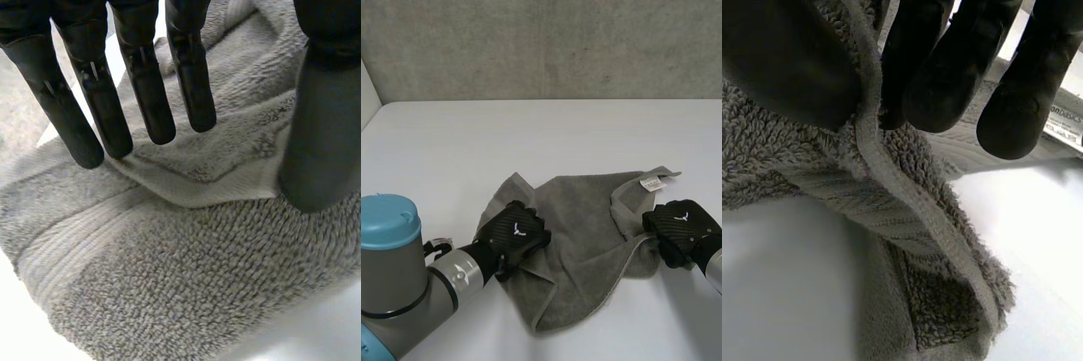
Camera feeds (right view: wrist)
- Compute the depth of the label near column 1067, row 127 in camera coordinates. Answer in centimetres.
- 27.8 cm
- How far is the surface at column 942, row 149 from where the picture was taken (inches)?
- 9.3 in
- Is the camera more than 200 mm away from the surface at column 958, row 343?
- no
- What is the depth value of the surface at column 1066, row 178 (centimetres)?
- 27.9 cm
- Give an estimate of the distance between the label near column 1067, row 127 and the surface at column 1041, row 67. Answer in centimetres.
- 18.2 cm
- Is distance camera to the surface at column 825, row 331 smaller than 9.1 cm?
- no
